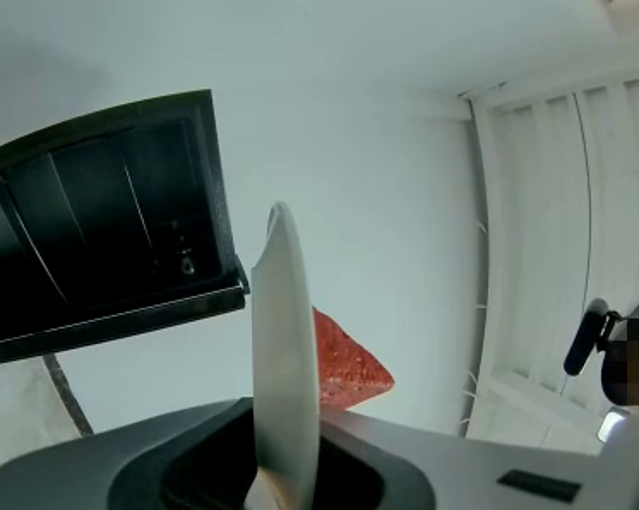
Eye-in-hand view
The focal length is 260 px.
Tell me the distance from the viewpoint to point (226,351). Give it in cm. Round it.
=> 111 cm
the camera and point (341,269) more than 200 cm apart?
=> No
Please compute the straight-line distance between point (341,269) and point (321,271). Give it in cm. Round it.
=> 11 cm
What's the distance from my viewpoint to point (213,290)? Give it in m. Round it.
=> 0.48 m
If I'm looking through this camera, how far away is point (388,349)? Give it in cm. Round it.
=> 149 cm
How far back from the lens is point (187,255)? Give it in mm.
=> 511 mm
